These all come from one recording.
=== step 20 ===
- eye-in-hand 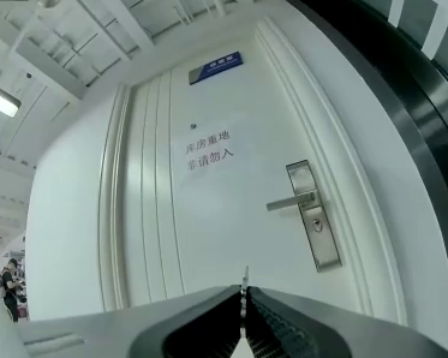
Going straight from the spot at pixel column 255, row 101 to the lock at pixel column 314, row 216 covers 0.499 m.
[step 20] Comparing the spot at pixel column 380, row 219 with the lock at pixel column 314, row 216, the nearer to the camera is the spot at pixel column 380, row 219.
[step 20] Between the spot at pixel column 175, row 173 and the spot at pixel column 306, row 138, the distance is 0.506 m.
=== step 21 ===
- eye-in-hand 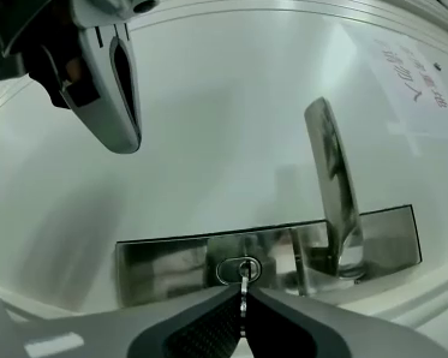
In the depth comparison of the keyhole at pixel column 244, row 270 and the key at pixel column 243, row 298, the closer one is the key.
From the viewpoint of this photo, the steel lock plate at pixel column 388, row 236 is 0.133 m away.
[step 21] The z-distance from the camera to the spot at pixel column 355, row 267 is 0.088 m.
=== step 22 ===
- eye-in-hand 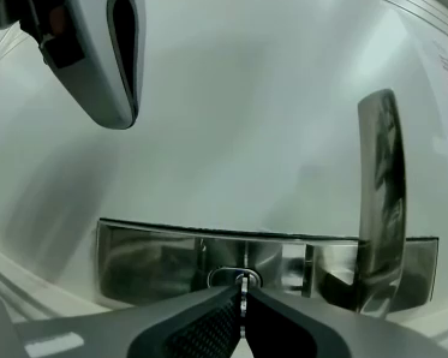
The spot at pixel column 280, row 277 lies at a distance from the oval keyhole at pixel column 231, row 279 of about 0.037 m.
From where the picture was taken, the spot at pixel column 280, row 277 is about 0.114 m away.
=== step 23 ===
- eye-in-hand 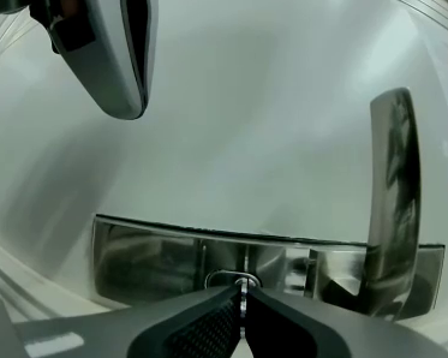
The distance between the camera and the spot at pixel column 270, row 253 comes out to 0.122 m.
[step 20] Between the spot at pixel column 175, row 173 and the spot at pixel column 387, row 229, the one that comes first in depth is the spot at pixel column 387, row 229.
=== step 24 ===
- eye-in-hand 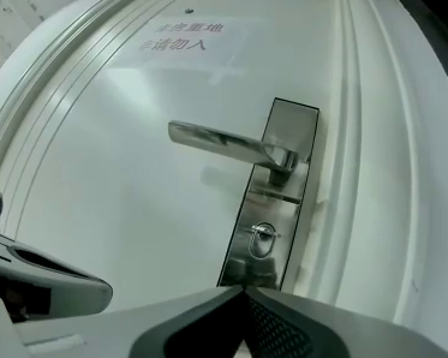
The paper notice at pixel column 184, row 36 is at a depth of 0.376 m.
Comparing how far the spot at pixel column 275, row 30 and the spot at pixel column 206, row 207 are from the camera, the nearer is the spot at pixel column 206, row 207.
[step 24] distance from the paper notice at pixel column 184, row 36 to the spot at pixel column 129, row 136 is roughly 0.282 m
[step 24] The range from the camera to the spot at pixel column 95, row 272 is 0.217 m.
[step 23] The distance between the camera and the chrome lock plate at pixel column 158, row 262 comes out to 0.132 m.
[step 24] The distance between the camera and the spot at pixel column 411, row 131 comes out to 0.157 m.
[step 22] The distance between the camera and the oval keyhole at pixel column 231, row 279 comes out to 0.124 m.
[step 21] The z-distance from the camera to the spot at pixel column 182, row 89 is 0.242 m.
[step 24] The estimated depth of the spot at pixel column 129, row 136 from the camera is 0.288 m.
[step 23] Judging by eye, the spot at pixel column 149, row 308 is 0.072 m from the camera.
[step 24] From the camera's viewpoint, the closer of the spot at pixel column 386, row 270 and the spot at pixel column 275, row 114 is the spot at pixel column 386, row 270.
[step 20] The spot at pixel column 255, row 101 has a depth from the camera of 0.702 m.
